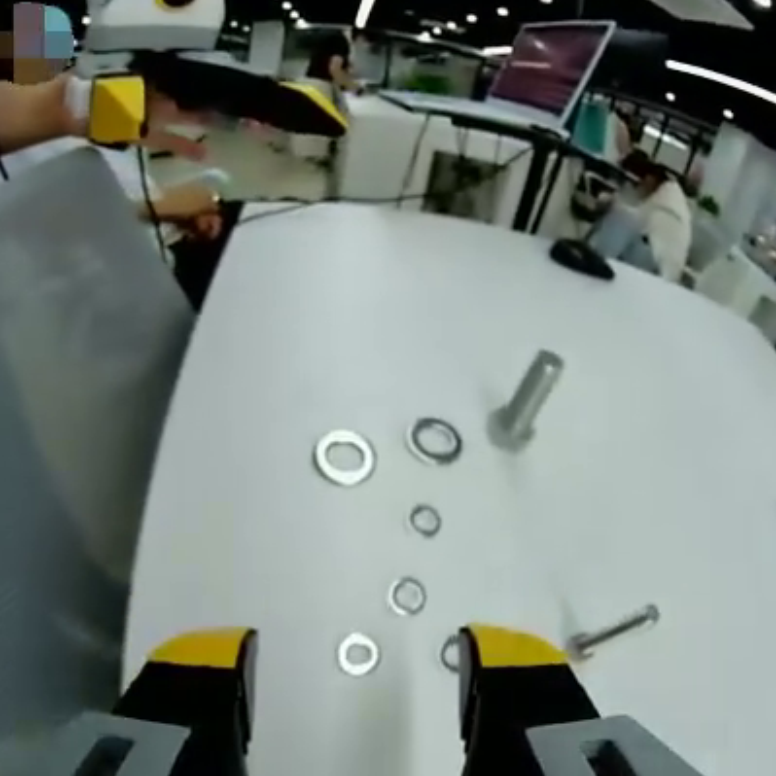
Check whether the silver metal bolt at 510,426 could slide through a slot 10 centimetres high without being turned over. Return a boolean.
True
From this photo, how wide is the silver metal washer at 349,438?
The estimated width of the silver metal washer at 349,438 is 3.4 centimetres.
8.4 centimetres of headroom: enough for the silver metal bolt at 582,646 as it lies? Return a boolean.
True
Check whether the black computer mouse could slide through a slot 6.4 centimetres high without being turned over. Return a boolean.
True
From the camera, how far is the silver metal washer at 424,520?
Seen from the camera, the silver metal washer at 424,520 lies at a depth of 21.4 centimetres.
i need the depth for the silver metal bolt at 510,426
The silver metal bolt at 510,426 is at a depth of 24.3 centimetres.
